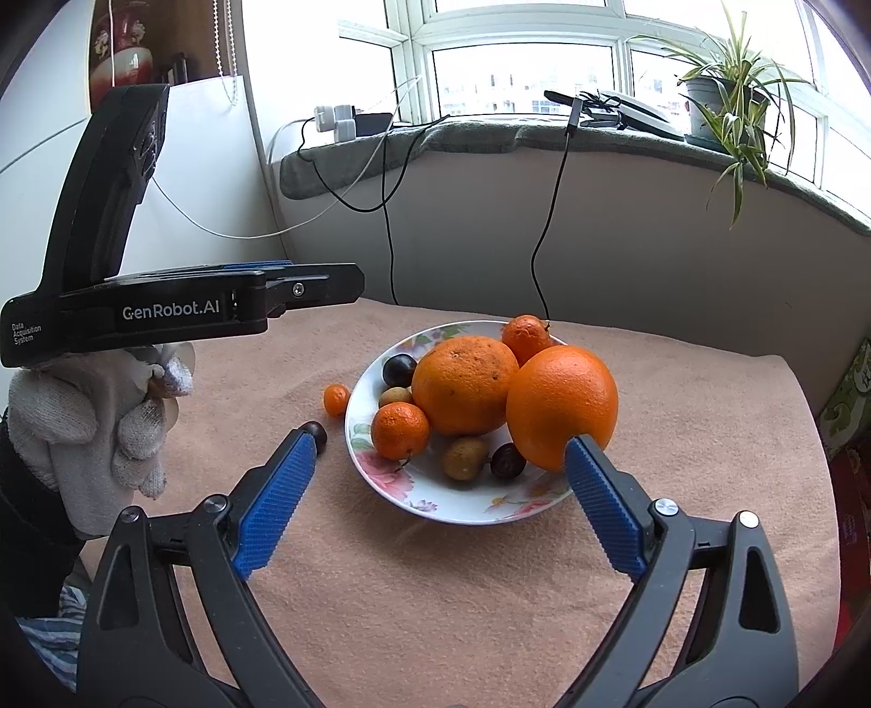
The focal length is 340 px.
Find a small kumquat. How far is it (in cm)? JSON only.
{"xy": [336, 400], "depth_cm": 25.5}
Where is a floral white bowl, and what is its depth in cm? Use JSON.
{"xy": [468, 510], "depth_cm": 16.5}
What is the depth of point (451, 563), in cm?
16.0
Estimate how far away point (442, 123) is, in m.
0.39
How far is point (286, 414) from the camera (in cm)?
27.0
